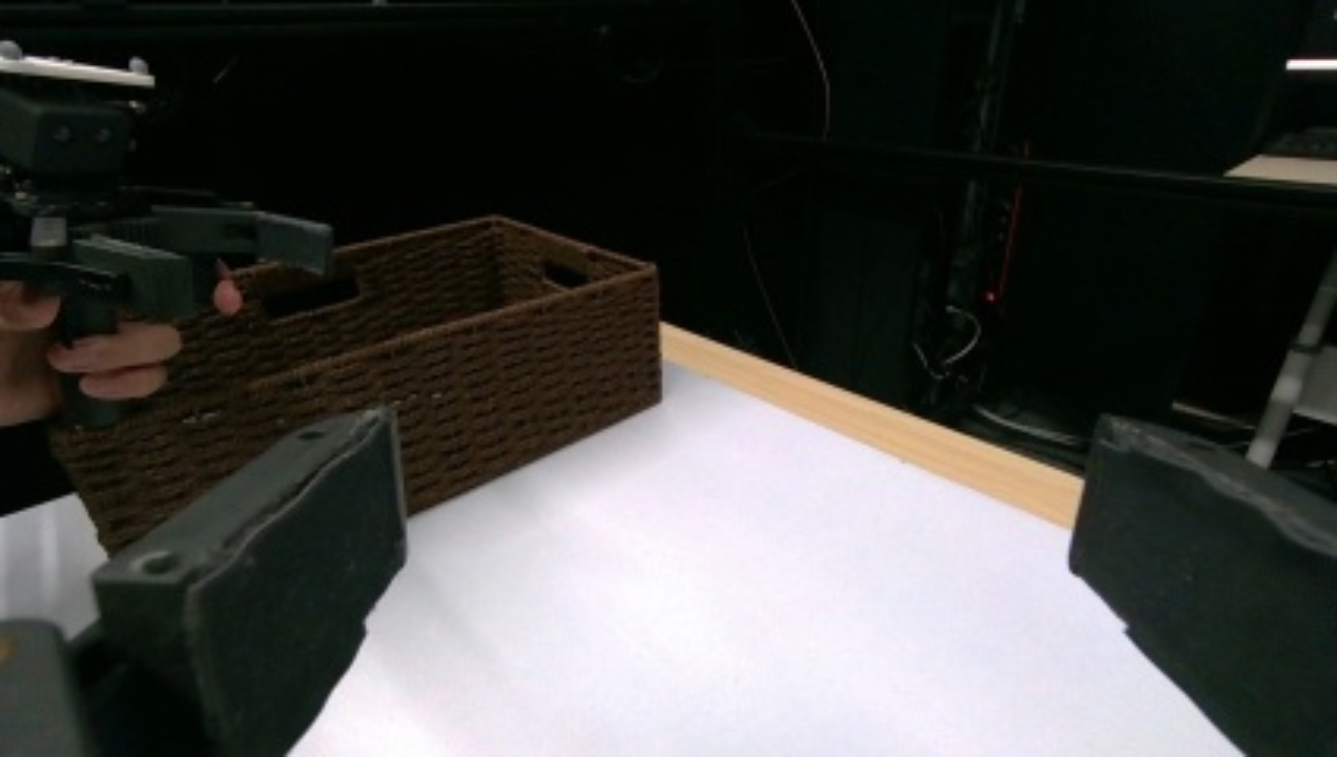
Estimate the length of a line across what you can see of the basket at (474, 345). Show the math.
True size ≈ 37.4 cm
Opposite edges: (59, 450), (656, 319)
Size in pixels = √((656 - 59)² + (450 - 319)²) = 611 px
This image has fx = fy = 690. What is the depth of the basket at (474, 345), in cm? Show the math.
Distance = focal length · true size / size in pixels = 690 · 37.4 / 611 = 42.2 cm
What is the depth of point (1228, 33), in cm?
105.7
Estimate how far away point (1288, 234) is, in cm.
152.6
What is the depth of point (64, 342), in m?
0.32
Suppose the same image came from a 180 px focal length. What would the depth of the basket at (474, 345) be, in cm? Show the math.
Distance = focal length · true size / size in pixels = 180 · 37.4 / 611 = 11.0 cm
